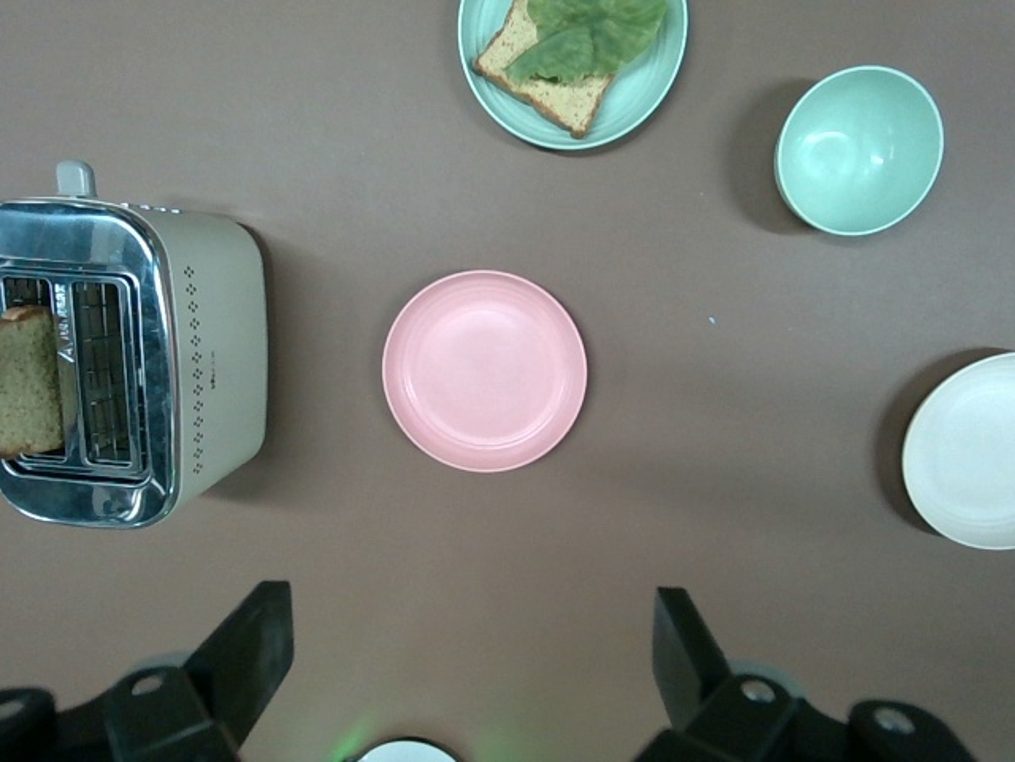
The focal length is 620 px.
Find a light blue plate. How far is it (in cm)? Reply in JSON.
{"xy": [639, 88], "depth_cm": 54.7}
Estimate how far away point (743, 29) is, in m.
0.542
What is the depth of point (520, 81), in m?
0.539
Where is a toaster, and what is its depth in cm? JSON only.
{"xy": [153, 289], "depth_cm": 43.9}
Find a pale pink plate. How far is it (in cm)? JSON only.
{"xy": [484, 353], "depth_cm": 61.3}
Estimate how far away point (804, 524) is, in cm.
63.0
